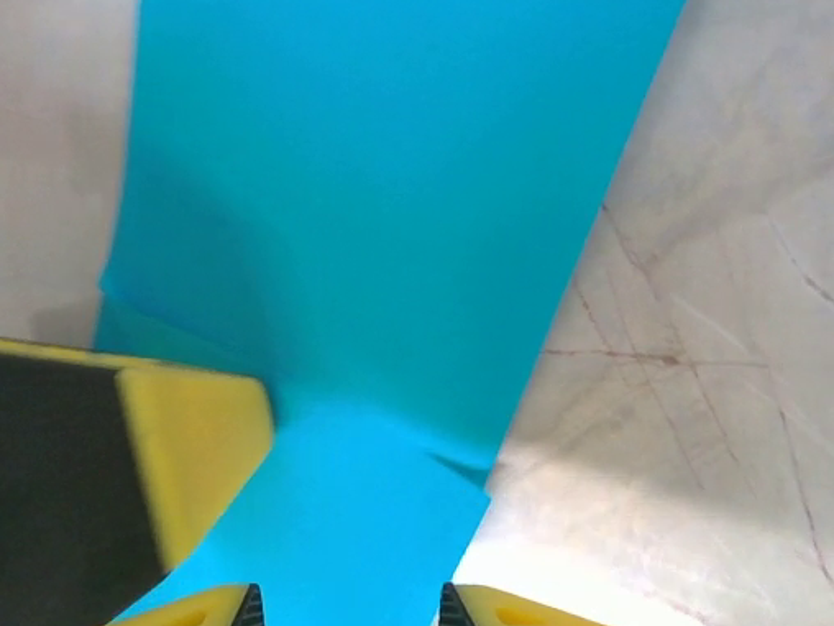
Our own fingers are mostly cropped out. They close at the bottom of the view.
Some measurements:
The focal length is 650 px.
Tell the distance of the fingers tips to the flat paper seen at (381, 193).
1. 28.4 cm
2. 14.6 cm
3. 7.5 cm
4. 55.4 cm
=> 3
